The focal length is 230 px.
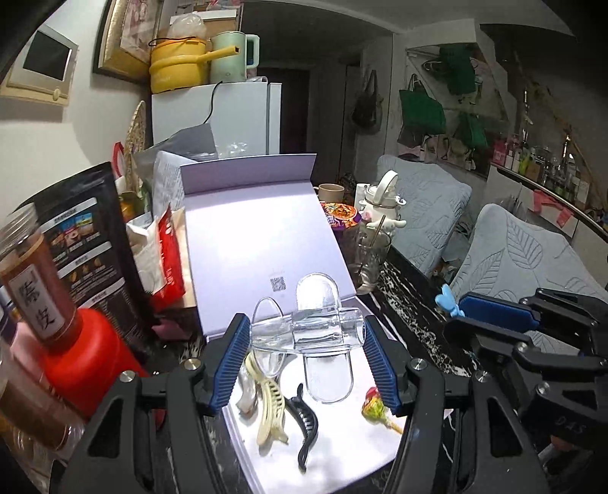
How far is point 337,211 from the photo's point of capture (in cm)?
49.1

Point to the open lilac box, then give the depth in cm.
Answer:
[266, 243], 33.2 cm

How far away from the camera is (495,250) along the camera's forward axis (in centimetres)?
39.6

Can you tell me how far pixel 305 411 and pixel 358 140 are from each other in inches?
97.76

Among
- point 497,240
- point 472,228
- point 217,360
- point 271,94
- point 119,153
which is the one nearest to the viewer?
point 217,360

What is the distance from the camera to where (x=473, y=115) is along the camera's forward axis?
1.512 meters

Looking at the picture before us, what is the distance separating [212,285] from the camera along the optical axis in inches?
11.30

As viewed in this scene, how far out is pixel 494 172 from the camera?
1.143 meters

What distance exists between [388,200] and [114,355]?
54.8 cm

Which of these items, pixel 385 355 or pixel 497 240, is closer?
pixel 385 355

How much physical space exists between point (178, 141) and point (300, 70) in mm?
3564

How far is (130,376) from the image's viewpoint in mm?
60

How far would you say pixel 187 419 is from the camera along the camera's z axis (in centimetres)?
4.9

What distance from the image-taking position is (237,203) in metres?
0.347

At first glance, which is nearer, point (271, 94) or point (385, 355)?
point (385, 355)

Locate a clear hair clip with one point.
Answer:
(310, 334)

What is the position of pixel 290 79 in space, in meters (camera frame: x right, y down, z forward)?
(-0.194, -2.719, 2.812)

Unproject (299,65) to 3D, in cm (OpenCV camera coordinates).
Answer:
(-5.5, -295.1, 268.6)

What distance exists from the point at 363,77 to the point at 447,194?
76.58 inches
